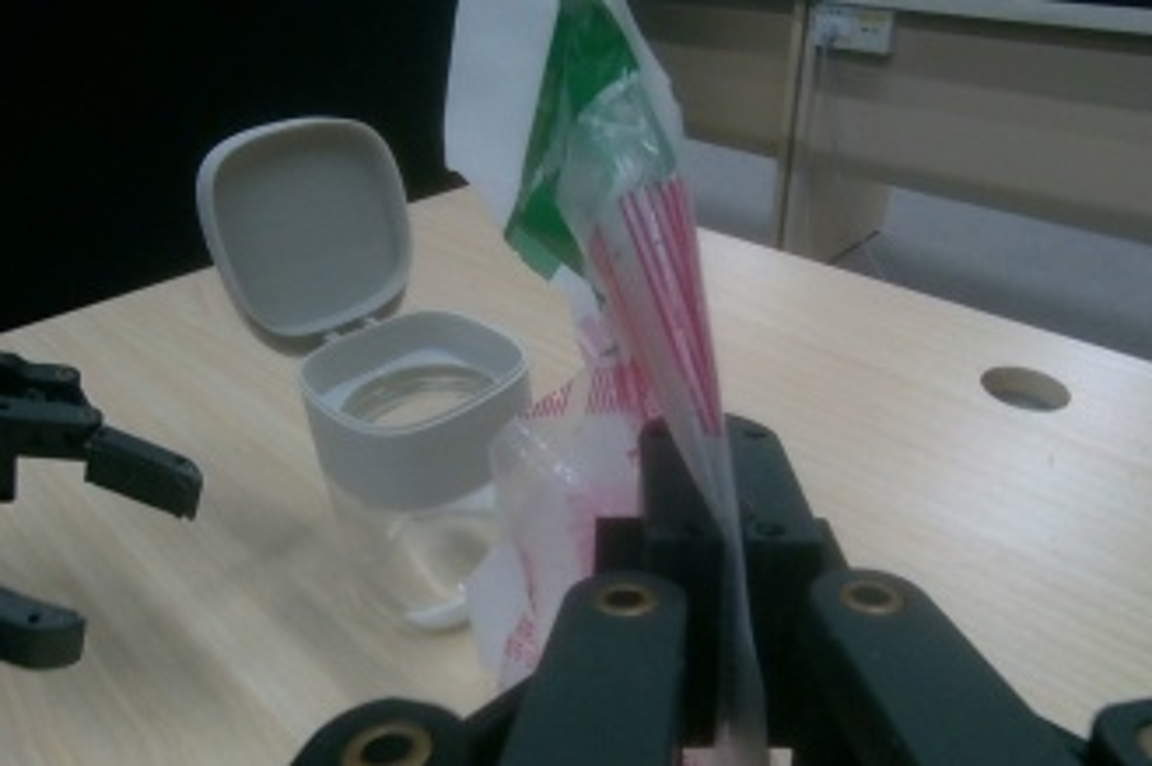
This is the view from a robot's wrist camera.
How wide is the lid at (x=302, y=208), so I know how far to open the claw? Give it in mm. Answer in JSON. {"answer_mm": 76}
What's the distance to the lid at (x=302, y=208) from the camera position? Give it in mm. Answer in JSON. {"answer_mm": 275}
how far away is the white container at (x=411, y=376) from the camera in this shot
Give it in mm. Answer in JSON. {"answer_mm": 310}
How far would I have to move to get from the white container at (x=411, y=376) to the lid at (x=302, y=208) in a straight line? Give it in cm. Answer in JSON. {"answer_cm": 7.5}
